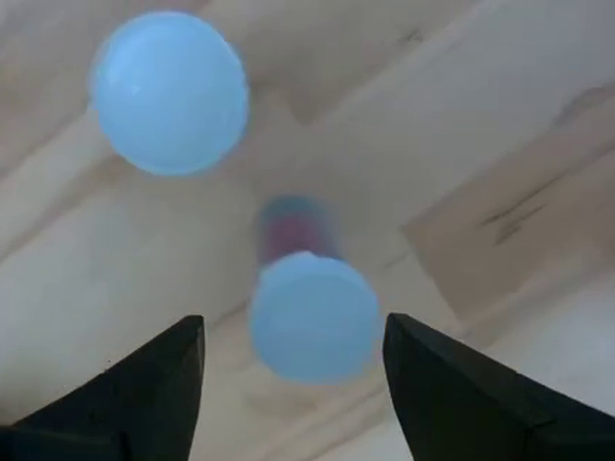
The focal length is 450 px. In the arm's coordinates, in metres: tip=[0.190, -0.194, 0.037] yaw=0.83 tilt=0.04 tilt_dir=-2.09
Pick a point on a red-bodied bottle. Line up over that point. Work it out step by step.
Red-bodied bottle: at (311, 314)
Going straight down, the gripper lands at: (288, 332)
Offset right in the picture ≈ 0.005 m
Offset up in the picture ≈ 0.010 m
Picture right, in the arm's axes = (cos(yaw), sin(yaw)) = (cos(0.83), sin(0.83)) = (0.675, 0.738)
Picture up, in the arm's axes = (-sin(yaw), cos(yaw)) = (-0.738, 0.675)
Move = offset right × picture right + offset up × picture up = 0.005 × (0.675, 0.738) + 0.010 × (-0.738, 0.675) = (-0.004, 0.010) m
New position = tip + move = (0.190, -0.194) + (-0.004, 0.010) = (0.186, -0.184) m
Distance to move = √((-0.004)² + 0.010²) = 0.011 m
Lined up before moving (within 0.02 m)? 0.011 < 0.02, so yes
